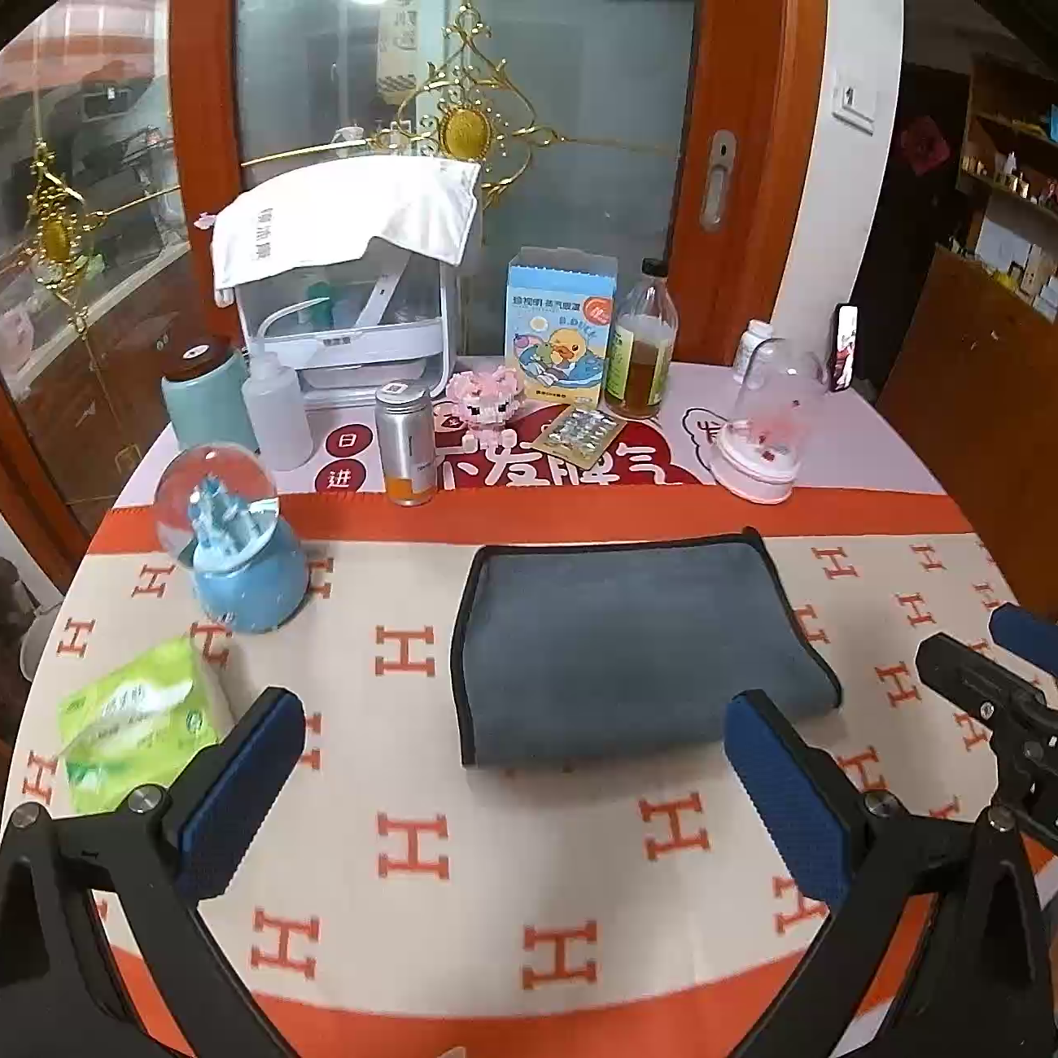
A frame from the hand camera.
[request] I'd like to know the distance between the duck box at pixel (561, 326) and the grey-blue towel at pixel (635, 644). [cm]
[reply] Roughly 36.6 cm in a straight line.
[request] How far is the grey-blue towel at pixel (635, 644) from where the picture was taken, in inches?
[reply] 14.7 in from the camera.
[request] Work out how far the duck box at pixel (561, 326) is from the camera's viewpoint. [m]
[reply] It's roughly 0.531 m from the lens.
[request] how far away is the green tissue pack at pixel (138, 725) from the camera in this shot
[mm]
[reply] 247 mm.
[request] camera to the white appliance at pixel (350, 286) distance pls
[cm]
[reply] It's about 48.2 cm away.
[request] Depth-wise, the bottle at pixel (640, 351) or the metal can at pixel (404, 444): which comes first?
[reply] The metal can is nearer the lens.
